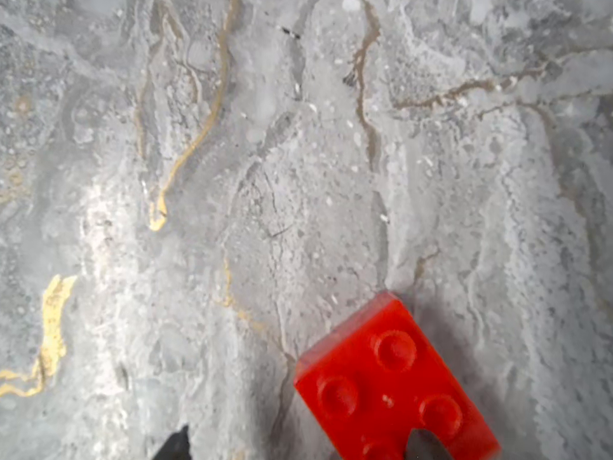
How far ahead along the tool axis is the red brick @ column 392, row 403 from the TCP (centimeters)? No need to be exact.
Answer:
Around 1 centimeter
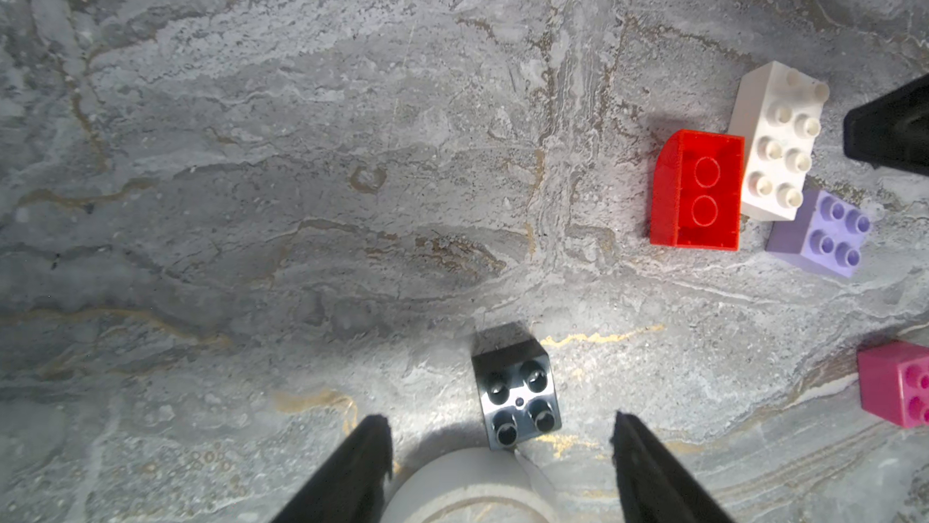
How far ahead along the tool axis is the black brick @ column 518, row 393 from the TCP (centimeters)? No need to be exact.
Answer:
Around 4 centimeters
